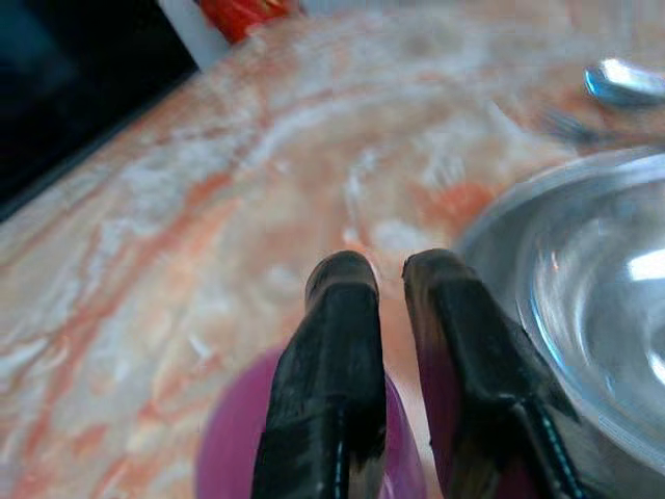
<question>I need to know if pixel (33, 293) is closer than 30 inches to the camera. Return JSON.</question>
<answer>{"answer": true}</answer>
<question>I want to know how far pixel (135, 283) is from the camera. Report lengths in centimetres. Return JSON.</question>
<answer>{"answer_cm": 35.0}</answer>
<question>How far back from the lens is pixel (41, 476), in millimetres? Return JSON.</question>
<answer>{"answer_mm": 248}</answer>
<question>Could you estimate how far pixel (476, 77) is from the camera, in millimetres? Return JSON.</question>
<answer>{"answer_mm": 376}</answer>
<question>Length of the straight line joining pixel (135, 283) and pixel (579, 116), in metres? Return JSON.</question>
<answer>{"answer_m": 0.362}</answer>
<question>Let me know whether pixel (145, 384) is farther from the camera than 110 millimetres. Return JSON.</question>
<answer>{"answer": true}</answer>
